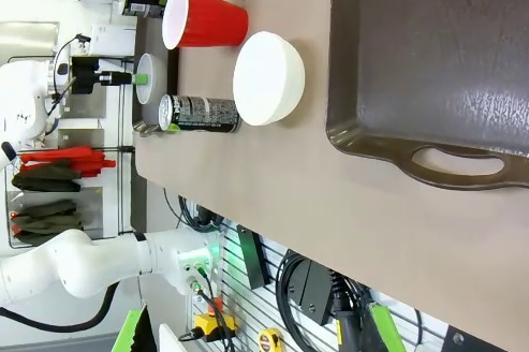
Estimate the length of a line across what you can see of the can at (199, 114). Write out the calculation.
Actual size ≈ 4.8 cm
Edge pixels: (199, 130), (200, 97)
Apparent size = sqrt((200 - 199)^2 + (130 - 97)^2) = 33 px
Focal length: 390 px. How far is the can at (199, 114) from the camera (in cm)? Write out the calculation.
Distance from the camera = focal length * actual size / apparent size = 390 * 4.8 / 33 = 56.7 cm
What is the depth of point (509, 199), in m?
0.253
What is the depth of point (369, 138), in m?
0.361
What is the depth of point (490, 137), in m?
0.258
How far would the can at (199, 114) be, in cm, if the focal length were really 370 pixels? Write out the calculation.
Distance from the camera = focal length * actual size / apparent size = 370 * 4.8 / 33 = 53.8 cm
